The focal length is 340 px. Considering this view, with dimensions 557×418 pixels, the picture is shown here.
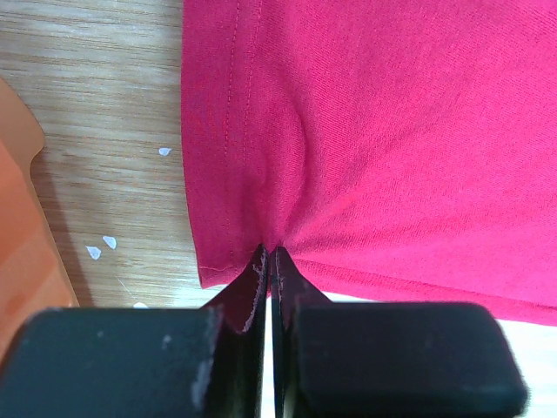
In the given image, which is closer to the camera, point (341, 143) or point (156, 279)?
point (341, 143)

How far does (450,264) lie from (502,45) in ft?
0.301

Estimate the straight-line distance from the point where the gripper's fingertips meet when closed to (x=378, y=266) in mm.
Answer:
50

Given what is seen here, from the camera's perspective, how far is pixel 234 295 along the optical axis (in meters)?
0.092

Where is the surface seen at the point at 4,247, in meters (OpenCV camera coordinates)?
(-0.075, 0.010, 0.092)

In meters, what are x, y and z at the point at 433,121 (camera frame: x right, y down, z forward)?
(0.056, -0.032, 0.123)

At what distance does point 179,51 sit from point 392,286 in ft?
0.440

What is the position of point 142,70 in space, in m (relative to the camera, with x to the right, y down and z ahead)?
(-0.046, -0.047, 0.113)

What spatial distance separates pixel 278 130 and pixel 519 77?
0.084 m

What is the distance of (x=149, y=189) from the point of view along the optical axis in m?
0.136

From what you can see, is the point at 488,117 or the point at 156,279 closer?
the point at 488,117

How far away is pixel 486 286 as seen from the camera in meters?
0.165

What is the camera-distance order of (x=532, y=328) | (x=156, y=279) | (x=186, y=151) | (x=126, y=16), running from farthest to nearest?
(x=532, y=328) → (x=156, y=279) → (x=186, y=151) → (x=126, y=16)

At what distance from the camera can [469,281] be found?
0.536 feet

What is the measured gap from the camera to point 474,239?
0.486 feet

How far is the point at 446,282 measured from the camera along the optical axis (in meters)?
0.164

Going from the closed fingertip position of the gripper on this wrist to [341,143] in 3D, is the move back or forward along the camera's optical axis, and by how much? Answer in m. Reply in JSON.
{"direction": "back", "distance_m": 0.024}

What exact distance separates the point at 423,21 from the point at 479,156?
0.055 metres

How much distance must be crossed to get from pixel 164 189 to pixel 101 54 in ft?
0.168

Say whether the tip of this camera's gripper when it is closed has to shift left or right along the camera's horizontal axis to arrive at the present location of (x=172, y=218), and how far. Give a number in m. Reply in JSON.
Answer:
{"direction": "left", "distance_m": 0.041}

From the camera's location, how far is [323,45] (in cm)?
10.9

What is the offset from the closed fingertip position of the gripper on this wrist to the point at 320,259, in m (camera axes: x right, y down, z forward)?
(0.022, 0.004, 0.004)

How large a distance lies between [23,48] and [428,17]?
0.129 metres

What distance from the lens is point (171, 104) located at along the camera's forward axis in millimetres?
119

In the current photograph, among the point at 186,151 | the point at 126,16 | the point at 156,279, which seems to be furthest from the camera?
the point at 156,279

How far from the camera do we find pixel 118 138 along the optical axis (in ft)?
0.411

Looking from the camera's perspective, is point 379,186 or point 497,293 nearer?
point 379,186
